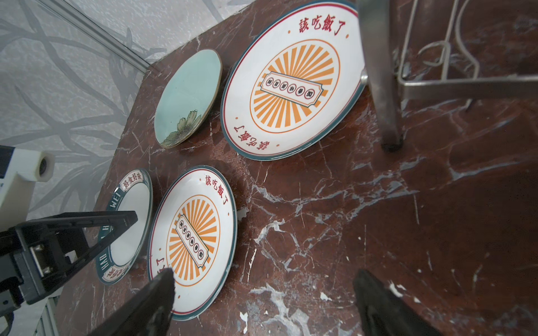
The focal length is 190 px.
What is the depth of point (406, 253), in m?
0.139
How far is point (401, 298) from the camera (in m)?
0.134
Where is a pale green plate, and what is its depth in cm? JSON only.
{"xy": [187, 98], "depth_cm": 38.5}
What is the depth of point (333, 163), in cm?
18.9
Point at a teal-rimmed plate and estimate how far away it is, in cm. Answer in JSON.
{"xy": [133, 193], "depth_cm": 40.4}
